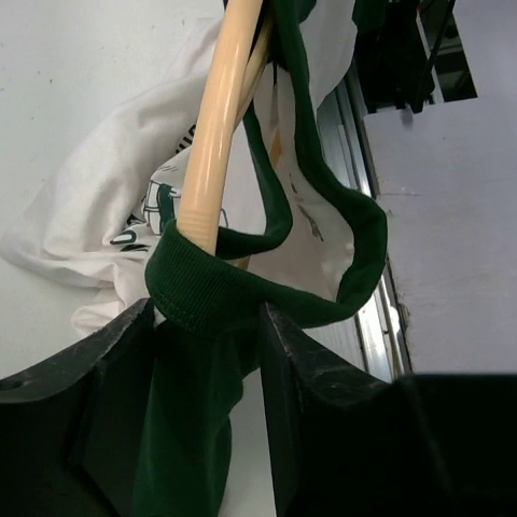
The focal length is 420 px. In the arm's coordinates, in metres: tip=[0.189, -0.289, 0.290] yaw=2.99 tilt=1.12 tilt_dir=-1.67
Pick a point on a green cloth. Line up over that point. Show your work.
Green cloth: at (207, 298)
Where the gripper would land: (207, 309)
Error right in the picture ≈ 0.004 m
Error up in the picture ≈ 0.002 m
Picture right, in the arm's axes = (cos(yaw), sin(yaw)) = (cos(2.99), sin(2.99)) = (-0.989, 0.151)
Picture up, in the arm's axes = (-sin(yaw), cos(yaw)) = (-0.151, -0.989)
Move = error right × picture right + error up × picture up = 0.004 × (-0.989, 0.151) + 0.002 × (-0.151, -0.989) = (-0.004, -0.001) m
Goal = tip + move = (0.189, -0.289) + (-0.004, -0.001) = (0.185, -0.290) m
Length of the move = √((-0.004)² + (-0.001)²) = 0.004 m
Lined up before the move (within 0.02 m)? 0.004 < 0.02, so yes
